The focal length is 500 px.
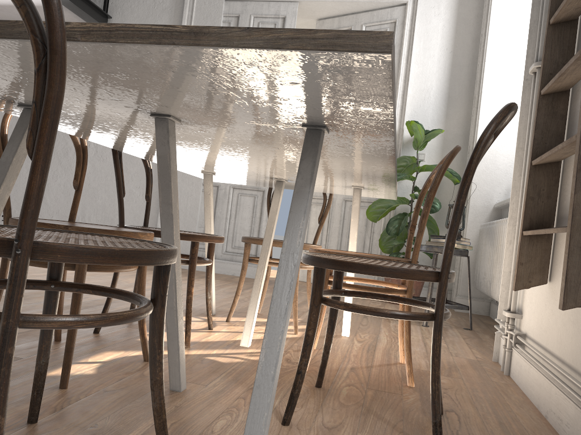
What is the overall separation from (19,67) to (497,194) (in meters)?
3.98

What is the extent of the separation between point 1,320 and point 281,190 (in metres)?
1.74

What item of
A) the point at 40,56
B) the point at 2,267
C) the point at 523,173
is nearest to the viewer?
the point at 40,56

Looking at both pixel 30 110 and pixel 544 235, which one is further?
pixel 544 235

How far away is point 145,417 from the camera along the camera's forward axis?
126 cm

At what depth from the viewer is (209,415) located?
4.35ft

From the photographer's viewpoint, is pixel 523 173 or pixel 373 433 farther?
pixel 523 173

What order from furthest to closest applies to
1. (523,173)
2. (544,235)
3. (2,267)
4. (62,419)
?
1. (523,173)
2. (544,235)
3. (2,267)
4. (62,419)

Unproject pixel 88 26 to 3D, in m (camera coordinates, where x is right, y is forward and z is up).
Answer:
(-0.30, 0.74, 0.29)

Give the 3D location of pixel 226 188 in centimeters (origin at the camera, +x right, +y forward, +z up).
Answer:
(-66, 514, 34)

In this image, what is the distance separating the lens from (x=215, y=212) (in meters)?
5.15

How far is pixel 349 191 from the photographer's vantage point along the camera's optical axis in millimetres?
2625

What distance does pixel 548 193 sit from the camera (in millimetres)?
1814

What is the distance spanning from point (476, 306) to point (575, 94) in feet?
9.03

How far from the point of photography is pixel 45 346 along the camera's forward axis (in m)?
1.12

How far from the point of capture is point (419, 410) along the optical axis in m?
1.57

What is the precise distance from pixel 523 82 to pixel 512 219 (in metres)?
0.67

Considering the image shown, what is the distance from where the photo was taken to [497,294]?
3166 mm

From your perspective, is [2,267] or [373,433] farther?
[2,267]

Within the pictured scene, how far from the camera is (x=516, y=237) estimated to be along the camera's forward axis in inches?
88.4

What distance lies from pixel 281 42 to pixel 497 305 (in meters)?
3.72

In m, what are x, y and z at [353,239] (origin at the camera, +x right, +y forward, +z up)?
(0.30, 2.42, -0.09)

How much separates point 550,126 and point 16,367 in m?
1.96
